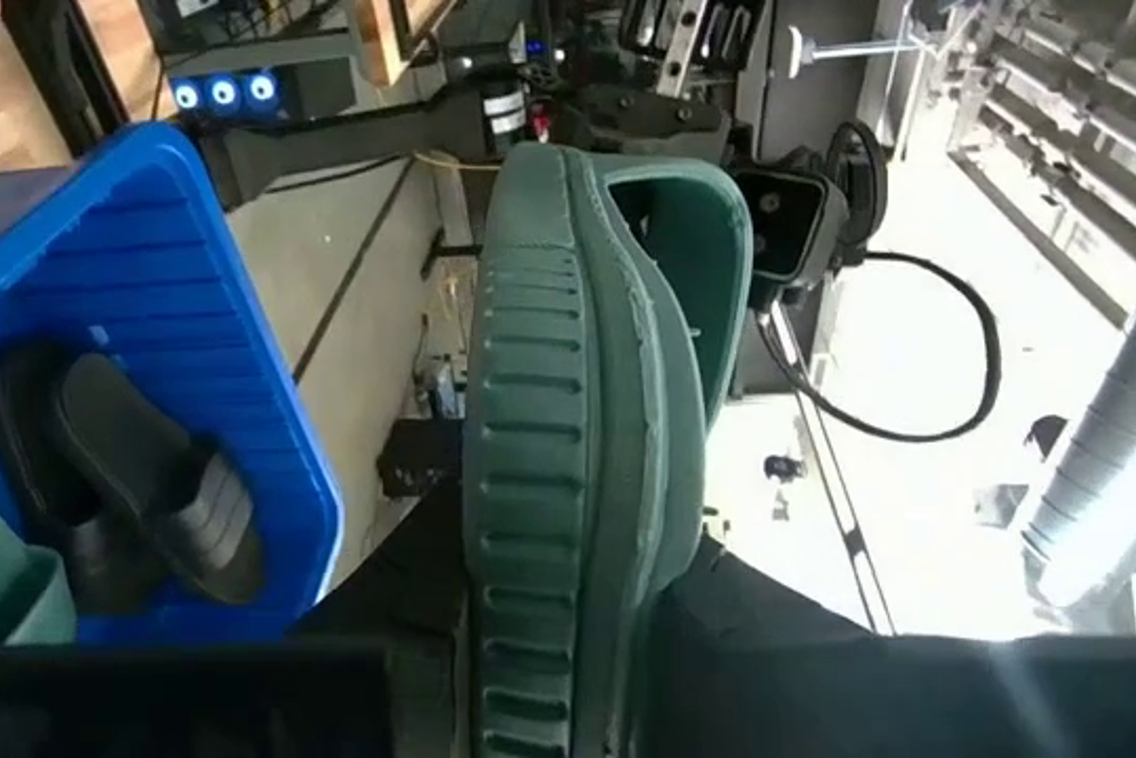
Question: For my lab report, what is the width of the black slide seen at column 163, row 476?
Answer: Something like 9.5 centimeters.

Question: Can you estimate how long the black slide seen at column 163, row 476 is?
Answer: Approximately 25.0 centimeters.

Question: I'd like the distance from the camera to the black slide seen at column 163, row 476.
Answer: The depth is 58.2 centimeters.

